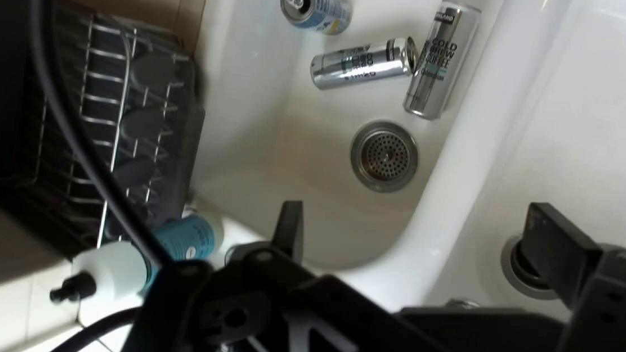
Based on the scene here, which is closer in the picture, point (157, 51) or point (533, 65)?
point (533, 65)

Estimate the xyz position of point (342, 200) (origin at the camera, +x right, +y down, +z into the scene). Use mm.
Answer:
(49, 40, 674)

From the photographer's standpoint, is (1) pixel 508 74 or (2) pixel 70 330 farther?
(2) pixel 70 330

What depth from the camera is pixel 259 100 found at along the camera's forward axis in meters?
0.61

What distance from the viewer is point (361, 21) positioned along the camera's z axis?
60.7 centimetres

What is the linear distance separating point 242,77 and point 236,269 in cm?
46.8

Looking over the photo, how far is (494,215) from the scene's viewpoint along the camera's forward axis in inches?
25.22

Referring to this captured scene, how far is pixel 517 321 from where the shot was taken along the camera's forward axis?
0.09 m

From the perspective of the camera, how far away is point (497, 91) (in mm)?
375

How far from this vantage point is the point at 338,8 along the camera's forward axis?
22.17 inches

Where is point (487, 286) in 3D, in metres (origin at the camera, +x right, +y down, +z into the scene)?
(0.284, 0.181, 0.662)

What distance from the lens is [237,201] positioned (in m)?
0.59

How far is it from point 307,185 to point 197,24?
309 mm

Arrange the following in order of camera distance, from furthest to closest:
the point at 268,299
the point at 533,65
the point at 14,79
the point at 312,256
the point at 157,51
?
the point at 14,79
the point at 312,256
the point at 157,51
the point at 533,65
the point at 268,299

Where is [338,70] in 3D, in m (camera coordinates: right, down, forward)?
(0.036, -0.152, 0.590)

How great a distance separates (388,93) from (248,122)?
8.27 inches

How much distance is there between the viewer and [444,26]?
1.688 feet

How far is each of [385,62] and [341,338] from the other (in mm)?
521

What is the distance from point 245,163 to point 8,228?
346 millimetres

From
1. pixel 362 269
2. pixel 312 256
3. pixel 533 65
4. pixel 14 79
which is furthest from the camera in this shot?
pixel 14 79

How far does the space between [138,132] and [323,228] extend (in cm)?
29.3

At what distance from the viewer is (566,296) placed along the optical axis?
0.424 ft

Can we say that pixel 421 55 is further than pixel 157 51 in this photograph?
Yes
